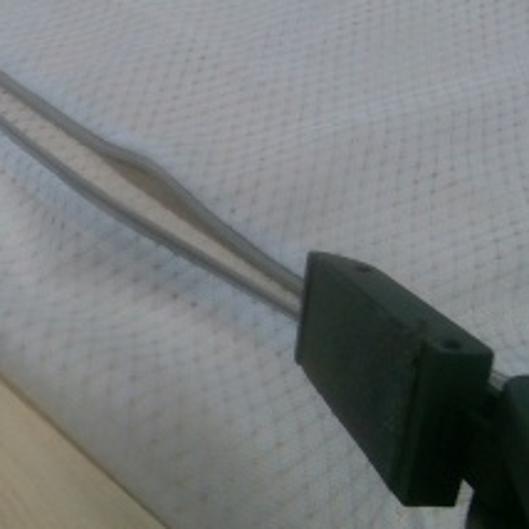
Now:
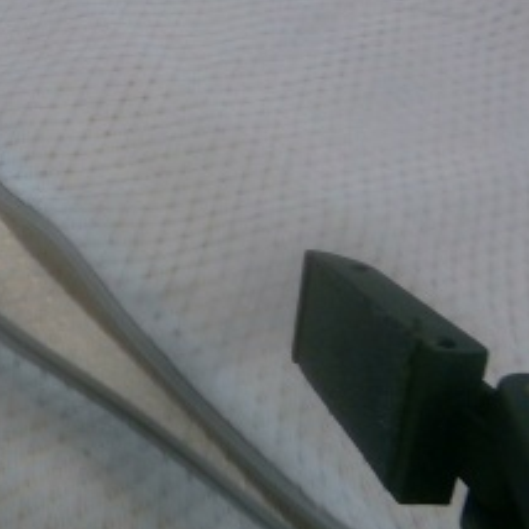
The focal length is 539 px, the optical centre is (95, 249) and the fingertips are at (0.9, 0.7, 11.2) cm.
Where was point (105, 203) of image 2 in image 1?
[181, 141]
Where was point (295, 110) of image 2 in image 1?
[319, 63]
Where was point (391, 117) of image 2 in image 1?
[400, 58]
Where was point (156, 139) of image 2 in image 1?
[213, 96]
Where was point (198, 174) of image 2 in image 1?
[249, 116]
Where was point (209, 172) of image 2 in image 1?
[256, 113]
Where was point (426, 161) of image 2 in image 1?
[435, 86]
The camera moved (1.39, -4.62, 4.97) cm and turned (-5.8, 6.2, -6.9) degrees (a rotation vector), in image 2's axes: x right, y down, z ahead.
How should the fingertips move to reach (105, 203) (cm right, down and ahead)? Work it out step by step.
Same point in image 1: (181, 141)
Lens distortion: small
Without the rotation = (181, 141) rotated by (5.8, -6.2, 6.9) degrees = (139, 93)
Parallax in y = 93 - 203 = -110 px
Pixels from centre = 93 - 249 = -156 px
Depth = (focal length * move down - pixels from centre * move ahead) / parallax = (539 * (-4.62) - (-156) * 4.97) / (-110) = (-2490.18 - (-775.32)) / (-110) = -1714.86 / (-110) = 15.6 cm
Right of the camera = (x - centre x) * depth / focal length = (105 - 95) * 15.6 / 539 = 0.3 cm
Down from the camera = (y - centre y) * depth / focal length = (203 - 249) * 15.6 / 539 = -1.3 cm
Offset = (right, down, depth) - fingertips = (0.3, -1.3, 15.6) - (0.9, 0.7, 11.2) = (-0.6, -2.0, 4.4) cm
Is that point where the fingertips would close? no
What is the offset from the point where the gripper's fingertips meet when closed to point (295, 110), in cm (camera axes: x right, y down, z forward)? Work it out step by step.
Same point in image 1: (319, 63)
Lens distortion: small
Without the rotation = (319, 63) rotated by (5.8, -6.2, 6.9) degrees = (284, 34)
Parallax in y = 34 - 110 = -76 px
Pixels from centre = 34 - 249 = -215 px
Depth = (focal length * move down - pixels from centre * move ahead) / parallax = (539 * (-4.62) - (-215) * 4.97) / (-76) = (-2490.18 - (-1068.55)) / (-76) = -1421.63 / (-76) = 18.7 cm
Right of the camera = (x - centre x) * depth / focal length = (295 - 95) * 18.7 / 539 = 6.9 cm
Down from the camera = (y - centre y) * depth / focal length = (110 - 249) * 18.7 / 539 = -4.8 cm
Offset = (right, down, depth) - fingertips = (6.9, -4.8, 18.7) - (0.9, 0.7, 11.2) = (6.0, -5.5, 7.5) cm
Is that point where the fingertips would close? no
